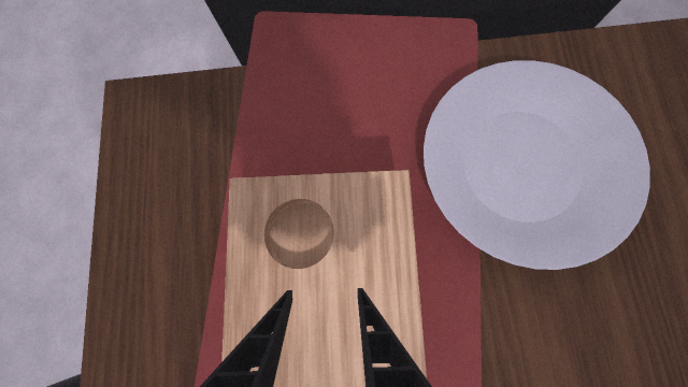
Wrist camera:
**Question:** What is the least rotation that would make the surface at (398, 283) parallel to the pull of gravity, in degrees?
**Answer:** 90°

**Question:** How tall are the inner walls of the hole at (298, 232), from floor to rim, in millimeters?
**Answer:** 15 mm

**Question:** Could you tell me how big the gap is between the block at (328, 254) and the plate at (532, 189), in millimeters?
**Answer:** 19 mm

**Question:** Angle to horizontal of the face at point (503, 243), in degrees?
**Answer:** 31°

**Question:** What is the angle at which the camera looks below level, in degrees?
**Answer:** 77°

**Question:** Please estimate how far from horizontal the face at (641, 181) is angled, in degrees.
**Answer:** 28°

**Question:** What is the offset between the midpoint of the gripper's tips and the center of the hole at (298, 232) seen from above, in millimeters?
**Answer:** 40 mm

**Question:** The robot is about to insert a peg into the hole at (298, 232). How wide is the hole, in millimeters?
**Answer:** 44 mm

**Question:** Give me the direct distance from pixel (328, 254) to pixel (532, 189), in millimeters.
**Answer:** 176 mm

